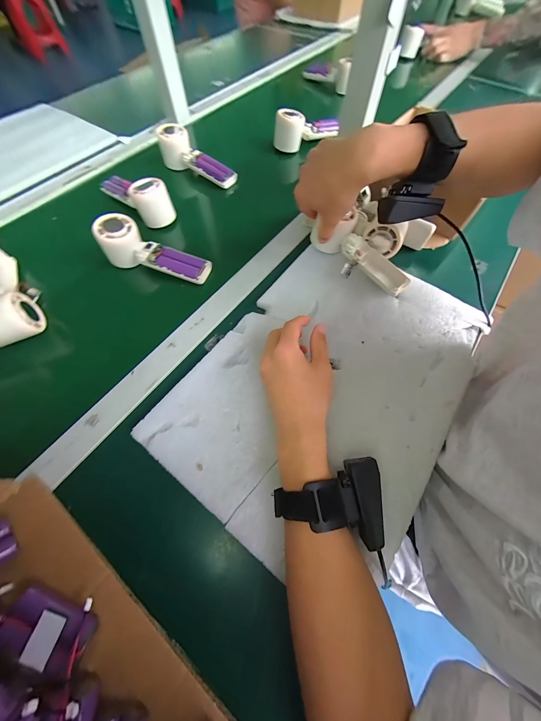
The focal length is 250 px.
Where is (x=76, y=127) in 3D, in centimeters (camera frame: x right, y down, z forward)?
(-43.6, -52.4, 56.6)

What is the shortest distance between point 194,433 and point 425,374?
0.283m

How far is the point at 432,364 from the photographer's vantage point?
1.034ft

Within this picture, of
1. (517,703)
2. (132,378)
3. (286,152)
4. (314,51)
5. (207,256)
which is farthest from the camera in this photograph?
(314,51)

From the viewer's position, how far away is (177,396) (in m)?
0.292

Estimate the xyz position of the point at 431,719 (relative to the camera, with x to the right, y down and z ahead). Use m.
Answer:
(0.098, 0.218, 0.153)

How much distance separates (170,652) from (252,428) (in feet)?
0.623

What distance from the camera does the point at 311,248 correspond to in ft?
1.283

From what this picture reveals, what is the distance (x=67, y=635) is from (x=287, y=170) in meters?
0.771

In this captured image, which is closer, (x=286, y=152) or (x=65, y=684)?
(x=65, y=684)

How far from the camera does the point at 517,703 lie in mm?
137

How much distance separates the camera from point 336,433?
284mm

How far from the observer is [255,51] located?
0.877 meters

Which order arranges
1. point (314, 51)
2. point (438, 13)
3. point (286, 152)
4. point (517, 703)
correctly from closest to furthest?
point (517, 703), point (286, 152), point (314, 51), point (438, 13)

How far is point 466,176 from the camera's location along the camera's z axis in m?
0.274

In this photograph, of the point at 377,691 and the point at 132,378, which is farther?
the point at 132,378

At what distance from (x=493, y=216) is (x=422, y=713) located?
1.992ft

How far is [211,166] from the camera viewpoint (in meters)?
0.478

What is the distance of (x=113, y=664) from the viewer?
20.2cm

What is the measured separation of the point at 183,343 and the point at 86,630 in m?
0.275

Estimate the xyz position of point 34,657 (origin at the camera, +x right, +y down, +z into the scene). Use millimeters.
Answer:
(-176, 222, 188)

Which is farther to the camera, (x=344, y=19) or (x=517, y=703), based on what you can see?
(x=344, y=19)

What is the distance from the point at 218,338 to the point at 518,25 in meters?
1.242
